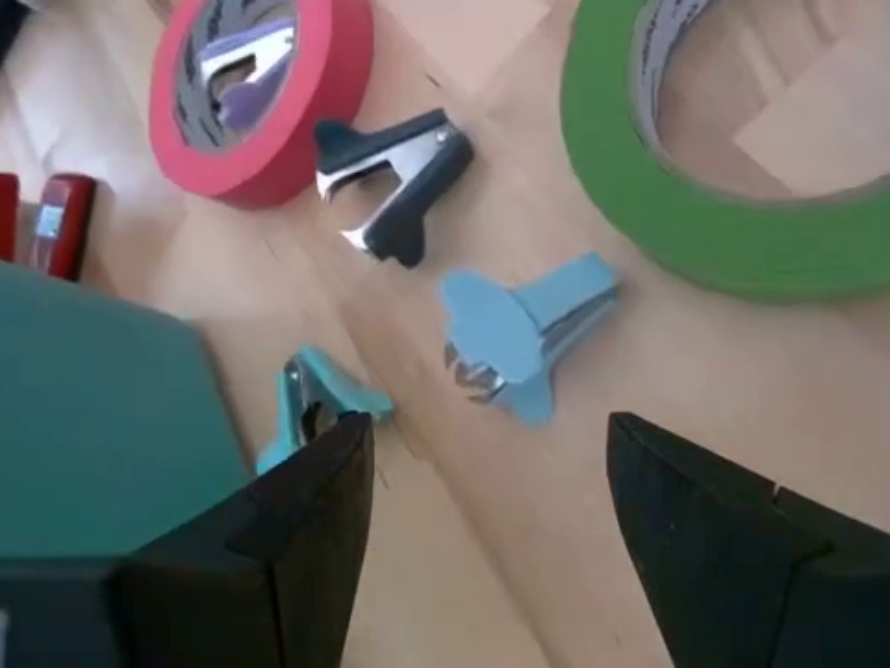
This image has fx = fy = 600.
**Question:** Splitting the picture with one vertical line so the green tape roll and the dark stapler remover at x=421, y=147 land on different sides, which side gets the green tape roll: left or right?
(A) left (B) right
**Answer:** (B)

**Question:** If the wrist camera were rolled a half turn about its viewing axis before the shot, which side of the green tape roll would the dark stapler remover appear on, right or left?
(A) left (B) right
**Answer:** (B)

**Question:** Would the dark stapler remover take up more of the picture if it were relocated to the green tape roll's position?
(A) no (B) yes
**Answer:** (B)

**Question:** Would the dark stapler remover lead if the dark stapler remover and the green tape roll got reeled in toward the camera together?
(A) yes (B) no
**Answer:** (B)

